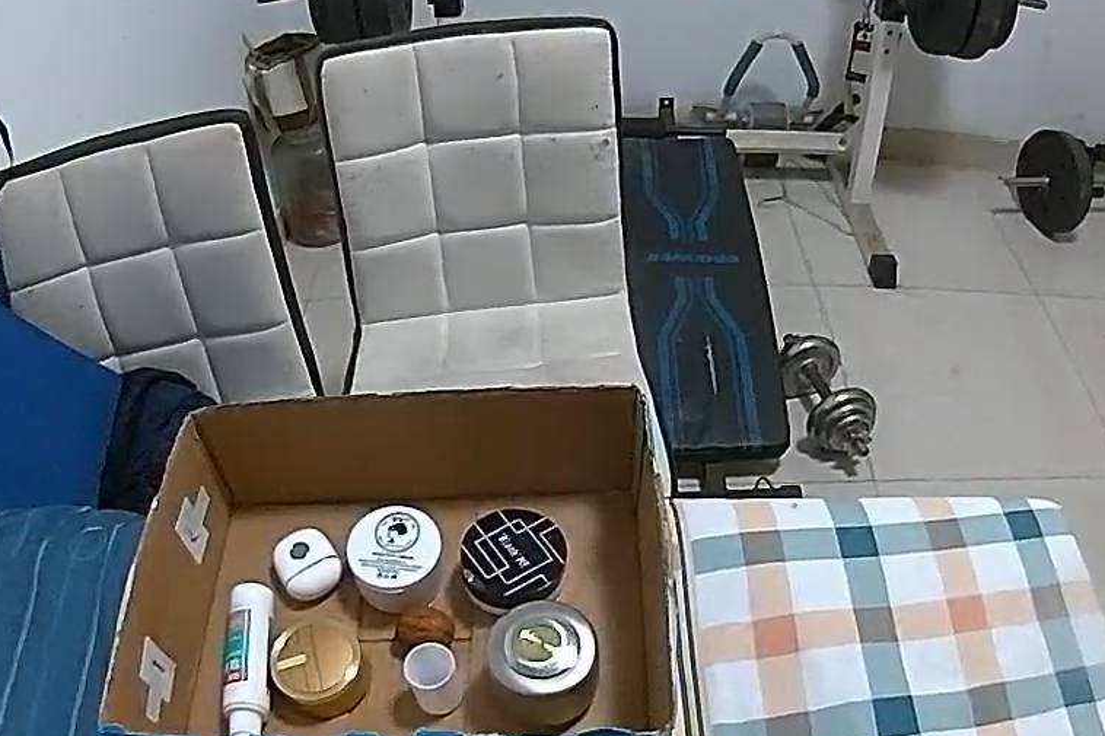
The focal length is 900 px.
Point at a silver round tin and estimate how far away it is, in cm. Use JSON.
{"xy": [544, 644], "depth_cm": 55.0}
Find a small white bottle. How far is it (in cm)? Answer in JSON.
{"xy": [252, 605], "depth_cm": 59.1}
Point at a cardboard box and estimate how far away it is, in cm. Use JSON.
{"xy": [252, 472], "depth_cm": 65.4}
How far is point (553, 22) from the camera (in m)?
1.049
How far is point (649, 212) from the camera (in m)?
1.842
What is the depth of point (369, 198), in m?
1.150
